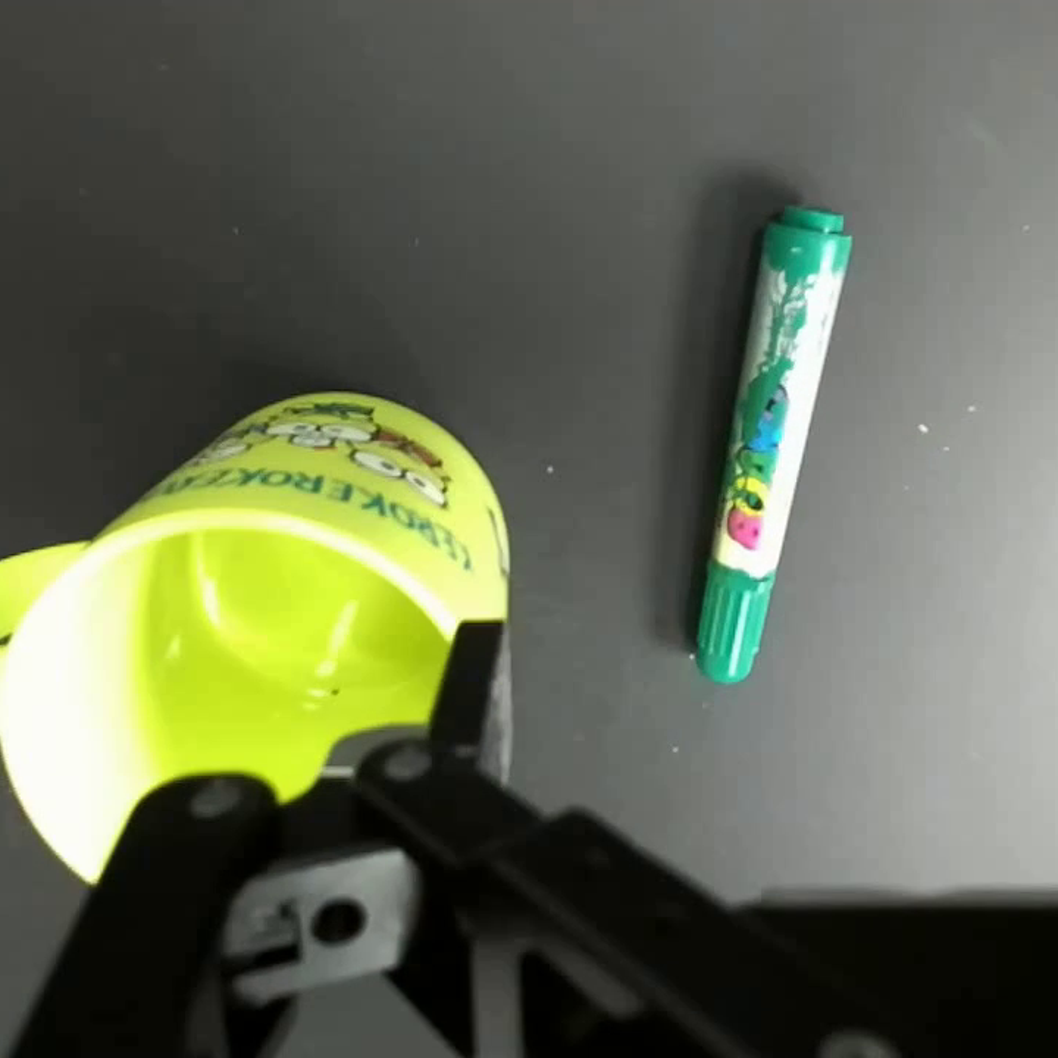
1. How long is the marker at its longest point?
4.7 in
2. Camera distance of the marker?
10.0 in
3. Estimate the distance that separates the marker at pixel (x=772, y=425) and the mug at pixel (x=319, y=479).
4.3 in
